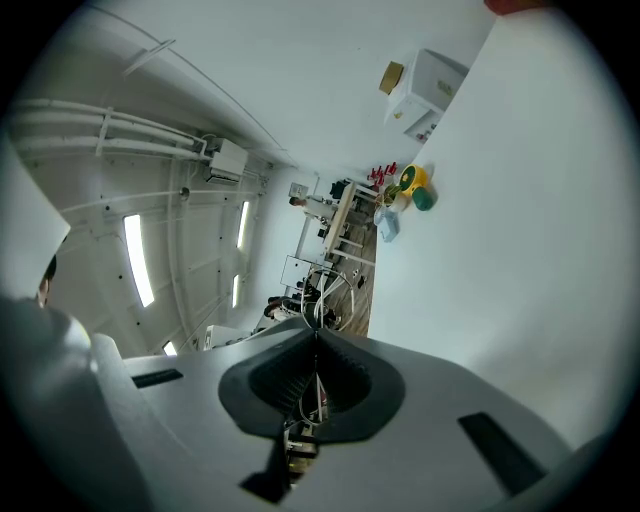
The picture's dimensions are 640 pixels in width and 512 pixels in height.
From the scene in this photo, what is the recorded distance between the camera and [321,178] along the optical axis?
4626 millimetres

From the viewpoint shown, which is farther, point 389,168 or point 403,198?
point 389,168

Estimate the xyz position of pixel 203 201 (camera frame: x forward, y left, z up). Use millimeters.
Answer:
(2776, 2501, 1155)

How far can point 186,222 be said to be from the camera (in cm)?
238.5

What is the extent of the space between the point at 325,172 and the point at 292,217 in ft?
6.000

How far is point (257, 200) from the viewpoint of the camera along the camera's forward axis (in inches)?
185.70

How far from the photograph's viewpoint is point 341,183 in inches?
169.27

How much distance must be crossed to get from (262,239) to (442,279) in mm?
5434

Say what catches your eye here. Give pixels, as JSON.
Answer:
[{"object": "glasses", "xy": [327, 289]}]

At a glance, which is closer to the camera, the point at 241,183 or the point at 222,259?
the point at 241,183

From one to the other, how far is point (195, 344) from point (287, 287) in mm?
3745

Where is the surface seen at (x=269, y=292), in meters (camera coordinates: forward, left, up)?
(5.728, 1.894, -1.510)

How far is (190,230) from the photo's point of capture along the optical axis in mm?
2674

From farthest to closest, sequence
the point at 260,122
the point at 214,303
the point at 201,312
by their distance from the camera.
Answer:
the point at 214,303, the point at 201,312, the point at 260,122

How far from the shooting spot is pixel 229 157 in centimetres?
225.7

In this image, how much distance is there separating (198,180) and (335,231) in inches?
108.19

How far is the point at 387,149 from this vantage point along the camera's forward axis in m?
1.343

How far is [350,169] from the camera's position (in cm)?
274.9
